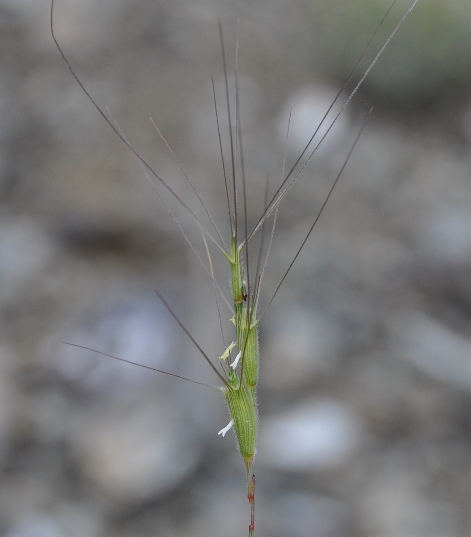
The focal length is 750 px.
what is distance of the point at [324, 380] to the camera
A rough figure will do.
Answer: roughly 18 cm
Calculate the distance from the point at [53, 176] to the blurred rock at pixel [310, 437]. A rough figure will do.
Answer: roughly 9 cm
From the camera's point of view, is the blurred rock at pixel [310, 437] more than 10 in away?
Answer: no
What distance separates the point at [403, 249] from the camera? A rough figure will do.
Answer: roughly 19 cm
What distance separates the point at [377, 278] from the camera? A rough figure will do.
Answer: roughly 19 cm
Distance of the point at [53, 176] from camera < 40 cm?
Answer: yes
